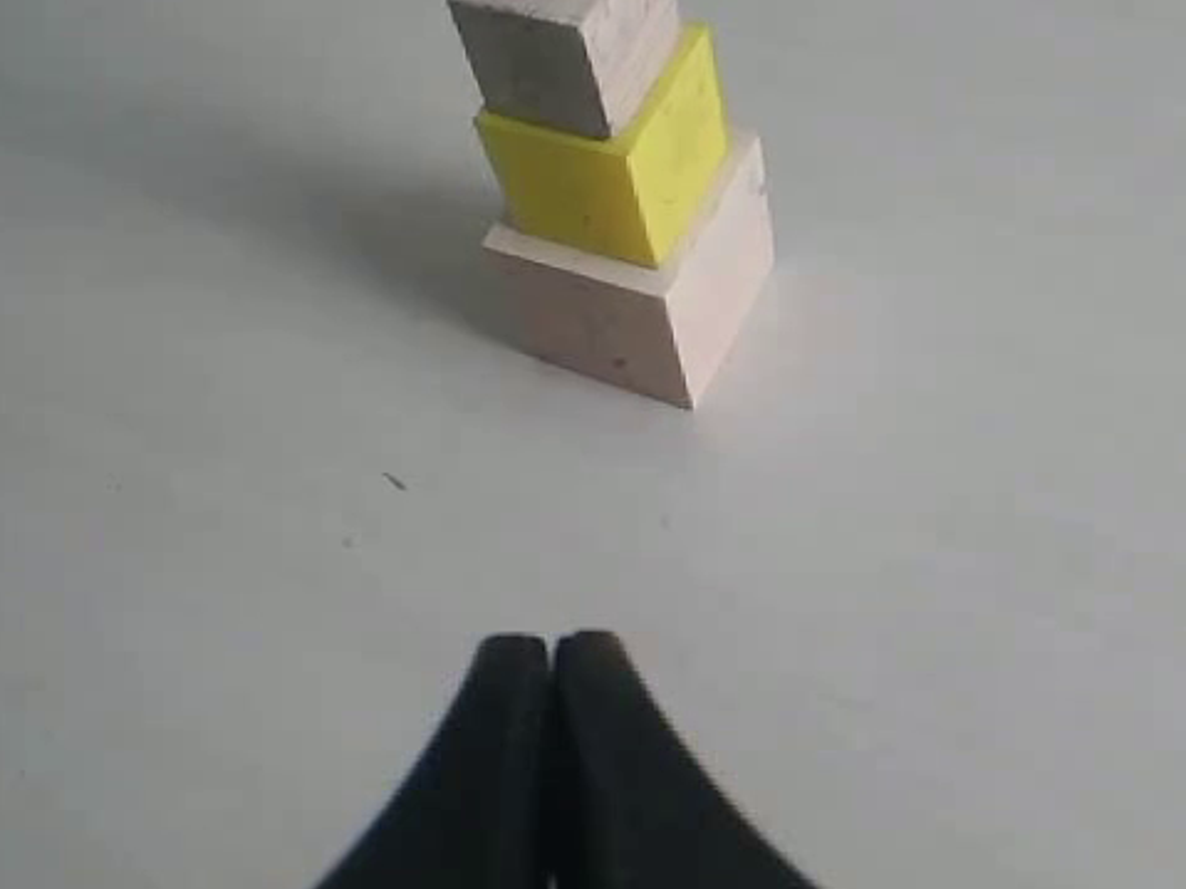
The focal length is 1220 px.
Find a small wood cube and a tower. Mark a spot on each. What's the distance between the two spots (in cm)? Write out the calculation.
Small wood cube: at (652, 333), depth ≈ 45.5 cm
Tower: at (630, 241), depth ≈ 42.6 cm
Gap across the image ≈ 3.3 cm
Depth gap = 45.5 - 42.6 = 2.9 cm
Total distance = sqrt(gap across the image^2 + depth gap^2) = sqrt(3.3^2 + 2.9^2) = 4.4 cm
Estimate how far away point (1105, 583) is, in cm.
42.0
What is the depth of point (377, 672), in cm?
46.6
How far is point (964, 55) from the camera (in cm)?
55.9
